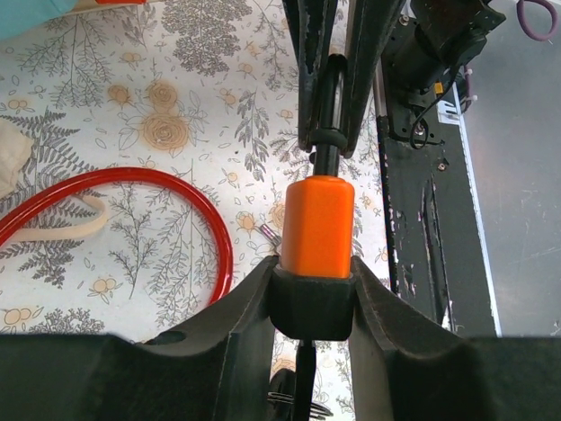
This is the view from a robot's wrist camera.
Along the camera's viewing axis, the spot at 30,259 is 0.321 metres out.
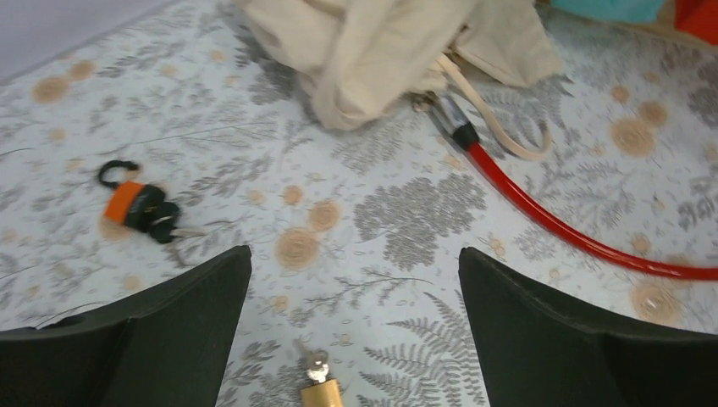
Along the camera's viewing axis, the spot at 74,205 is 0.366 metres out.
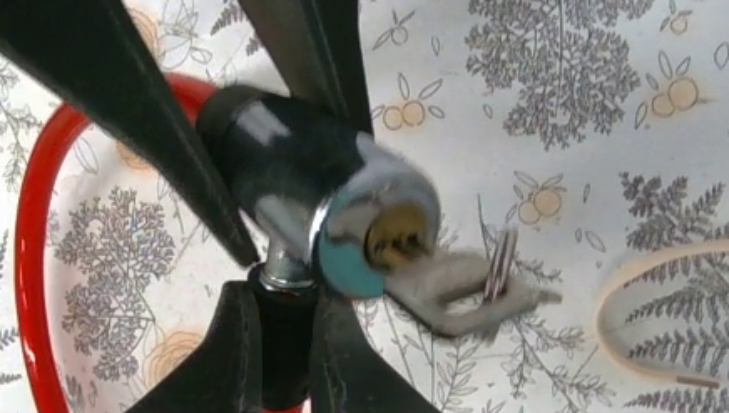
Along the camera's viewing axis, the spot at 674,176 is 0.268 metres out.
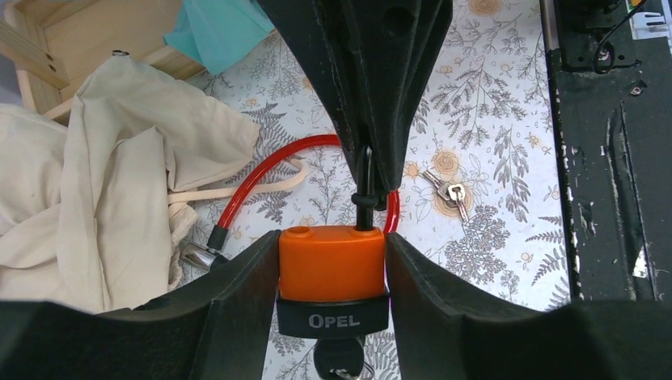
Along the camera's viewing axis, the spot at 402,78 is 0.108 metres out.
